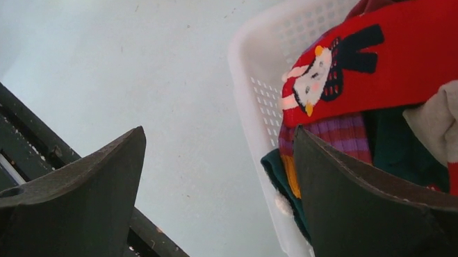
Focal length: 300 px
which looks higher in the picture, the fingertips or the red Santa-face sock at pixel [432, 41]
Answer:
the red Santa-face sock at pixel [432, 41]
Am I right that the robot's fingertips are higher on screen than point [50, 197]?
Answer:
yes
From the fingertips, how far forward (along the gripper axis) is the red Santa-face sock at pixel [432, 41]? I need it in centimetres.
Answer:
about 7 centimetres
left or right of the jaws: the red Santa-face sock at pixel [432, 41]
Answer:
right
